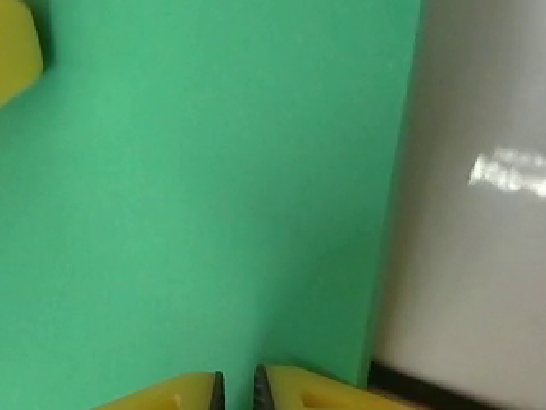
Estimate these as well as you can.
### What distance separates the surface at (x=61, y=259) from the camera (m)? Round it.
0.12

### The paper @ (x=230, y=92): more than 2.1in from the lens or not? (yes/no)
yes

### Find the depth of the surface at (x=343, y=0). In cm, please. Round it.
8

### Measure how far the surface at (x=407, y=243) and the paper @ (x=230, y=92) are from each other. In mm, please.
31

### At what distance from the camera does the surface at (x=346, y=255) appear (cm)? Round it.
8

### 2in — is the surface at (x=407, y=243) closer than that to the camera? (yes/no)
no

